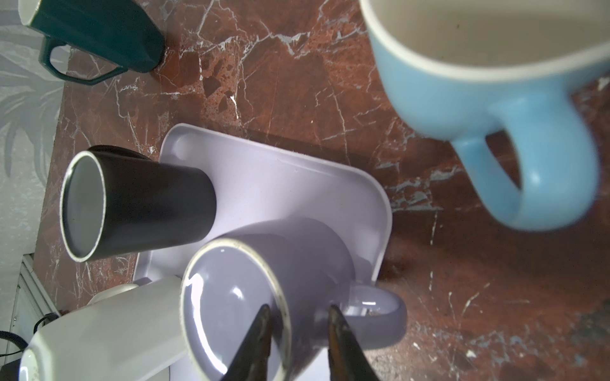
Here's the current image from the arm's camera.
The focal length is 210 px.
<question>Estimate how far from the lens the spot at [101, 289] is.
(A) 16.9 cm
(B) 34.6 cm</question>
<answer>B</answer>
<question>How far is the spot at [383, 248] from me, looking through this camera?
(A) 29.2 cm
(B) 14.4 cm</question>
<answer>B</answer>
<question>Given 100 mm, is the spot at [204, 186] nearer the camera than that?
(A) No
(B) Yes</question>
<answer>A</answer>
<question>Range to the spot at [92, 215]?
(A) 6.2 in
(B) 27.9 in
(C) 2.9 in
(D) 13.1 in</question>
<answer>A</answer>
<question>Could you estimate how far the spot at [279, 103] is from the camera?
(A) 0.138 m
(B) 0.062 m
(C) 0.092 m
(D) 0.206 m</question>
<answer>D</answer>
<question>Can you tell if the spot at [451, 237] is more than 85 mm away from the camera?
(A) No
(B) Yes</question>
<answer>B</answer>
